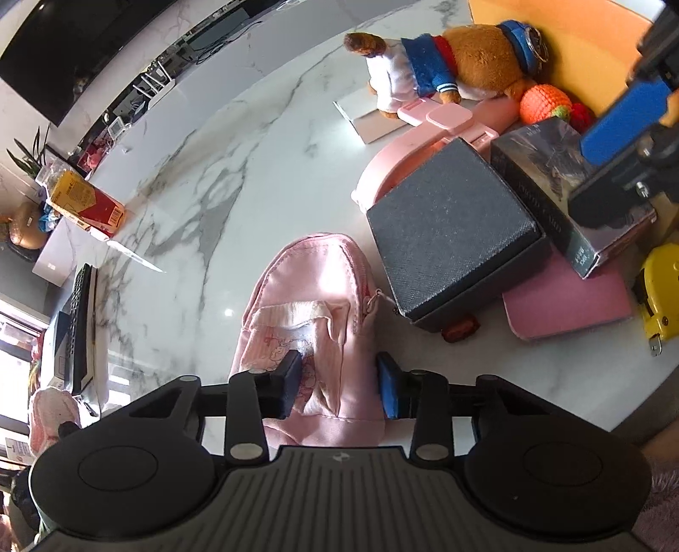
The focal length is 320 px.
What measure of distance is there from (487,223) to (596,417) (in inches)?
4.57

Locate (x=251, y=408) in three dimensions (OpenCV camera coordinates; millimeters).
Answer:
(-24, 34, 78)

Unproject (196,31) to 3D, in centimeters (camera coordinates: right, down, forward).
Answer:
(-79.1, -137.8, 118.2)

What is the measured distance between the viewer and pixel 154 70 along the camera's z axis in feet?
3.928

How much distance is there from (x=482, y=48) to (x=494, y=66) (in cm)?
1.5

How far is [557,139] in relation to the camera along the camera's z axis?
0.135m

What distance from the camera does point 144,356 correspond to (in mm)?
268

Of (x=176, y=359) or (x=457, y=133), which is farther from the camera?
(x=176, y=359)

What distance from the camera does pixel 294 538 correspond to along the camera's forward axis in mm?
38

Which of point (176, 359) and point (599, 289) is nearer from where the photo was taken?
point (599, 289)

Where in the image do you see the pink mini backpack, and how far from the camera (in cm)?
[312, 323], 14.7 cm

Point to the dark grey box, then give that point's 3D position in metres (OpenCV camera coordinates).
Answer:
[450,229], at (0.050, -0.024, 0.137)

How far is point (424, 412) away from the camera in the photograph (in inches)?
3.02

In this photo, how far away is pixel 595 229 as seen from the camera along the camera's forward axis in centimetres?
10.6

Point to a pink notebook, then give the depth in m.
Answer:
(569, 302), 0.122 m

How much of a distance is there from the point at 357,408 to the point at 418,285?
61 millimetres

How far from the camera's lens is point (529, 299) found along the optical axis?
5.20 inches

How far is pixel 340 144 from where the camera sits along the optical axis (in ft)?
0.869

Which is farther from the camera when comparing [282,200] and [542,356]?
[282,200]

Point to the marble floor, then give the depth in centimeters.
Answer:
[191,191], 35.1 centimeters

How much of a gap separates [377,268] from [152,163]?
1768 mm
